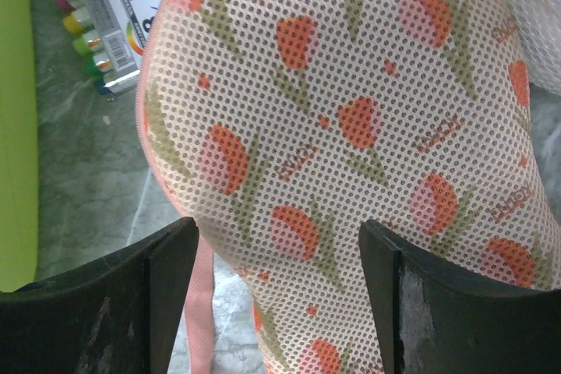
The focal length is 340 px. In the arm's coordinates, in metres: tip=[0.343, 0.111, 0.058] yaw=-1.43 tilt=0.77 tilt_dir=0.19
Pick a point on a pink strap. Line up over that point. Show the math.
Pink strap: pixel (198, 307)
Where the gripper would land: (279, 222)
Gap right in the picture ≈ -0.054 m
Gap up in the picture ≈ -0.063 m
Picture right, in the arm's axes = (cos(yaw), sin(yaw)) = (cos(-1.43), sin(-1.43)) = (0.140, -0.990)
Picture up, in the arm's axes = (-sin(yaw), cos(yaw)) = (0.990, 0.140)
Move = gap right · picture right + gap up · picture up = -0.054 · (0.140, -0.990) + (-0.063) · (0.990, 0.140) = (-0.070, 0.045) m
Goal = tip + move = (0.343, 0.111) + (-0.070, 0.045) = (0.273, 0.156) m
Distance to move = √((-0.070)² + 0.045²) = 0.083 m
Lined up already (within 0.02 m)? 0.083 ≥ 0.02, so no
